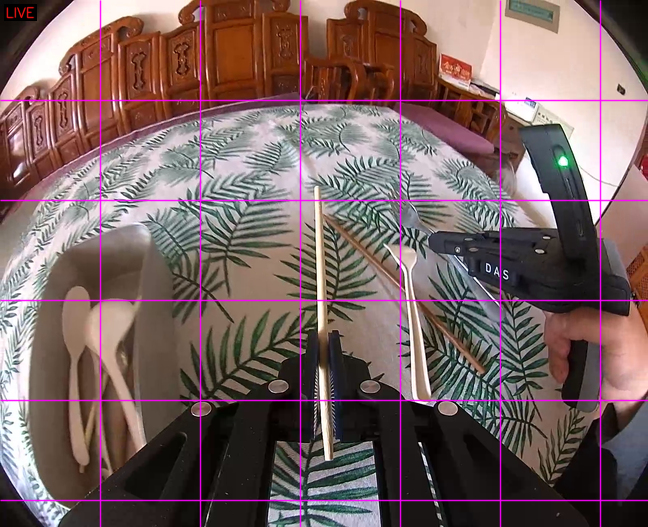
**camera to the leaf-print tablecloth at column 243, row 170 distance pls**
29.6 cm

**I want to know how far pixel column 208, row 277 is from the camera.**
19.3 cm

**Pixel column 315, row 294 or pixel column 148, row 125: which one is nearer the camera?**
pixel column 315, row 294

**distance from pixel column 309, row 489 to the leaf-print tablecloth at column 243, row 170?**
34.0 cm

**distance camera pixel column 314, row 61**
75.6 cm

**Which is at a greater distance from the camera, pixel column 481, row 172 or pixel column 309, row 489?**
pixel column 481, row 172

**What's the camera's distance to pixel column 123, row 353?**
13.2 cm

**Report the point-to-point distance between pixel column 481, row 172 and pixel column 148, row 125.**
126.7 cm

